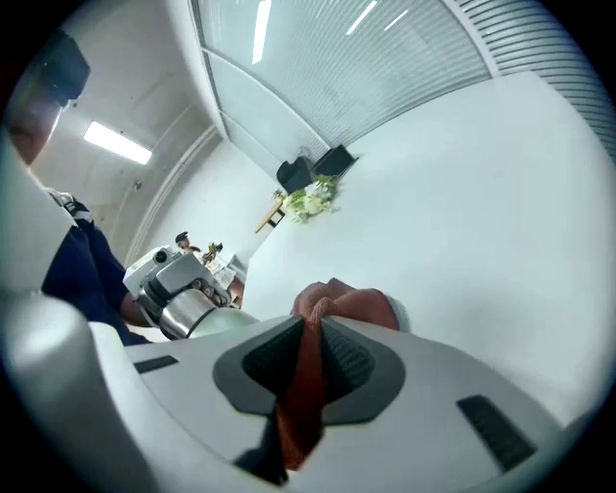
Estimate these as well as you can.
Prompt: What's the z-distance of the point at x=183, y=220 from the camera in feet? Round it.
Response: approximately 8 ft

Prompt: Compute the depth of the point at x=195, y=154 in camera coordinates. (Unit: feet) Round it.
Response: approximately 7 ft

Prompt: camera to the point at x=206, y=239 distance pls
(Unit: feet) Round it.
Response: approximately 9 ft

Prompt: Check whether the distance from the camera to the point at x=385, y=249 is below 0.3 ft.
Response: no

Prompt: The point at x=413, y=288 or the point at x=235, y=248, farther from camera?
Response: the point at x=235, y=248

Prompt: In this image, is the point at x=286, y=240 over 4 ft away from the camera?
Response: no

